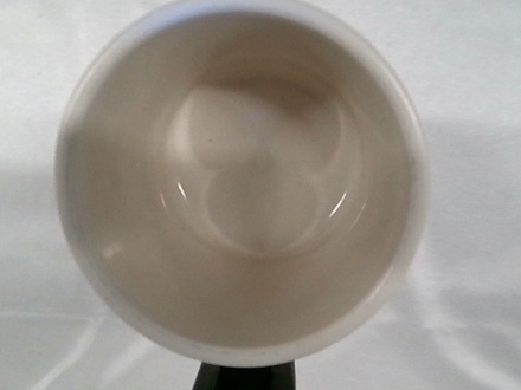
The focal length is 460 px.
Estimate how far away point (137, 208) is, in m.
0.157
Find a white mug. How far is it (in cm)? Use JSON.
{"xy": [240, 162], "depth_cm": 18.9}
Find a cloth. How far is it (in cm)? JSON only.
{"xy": [510, 351], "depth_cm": 32.6}
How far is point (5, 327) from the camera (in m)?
0.328
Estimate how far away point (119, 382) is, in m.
0.334
